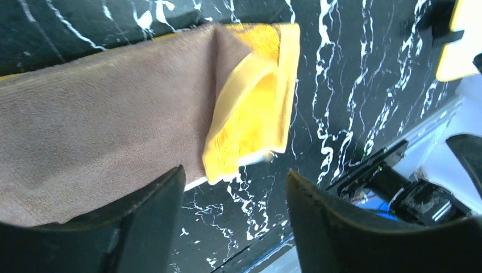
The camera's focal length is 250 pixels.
left or right from the jaws to the towel seen at 173,100 = left
remaining stroke from the jaw tips to the towel seen at 173,100 (cm) = 4.0
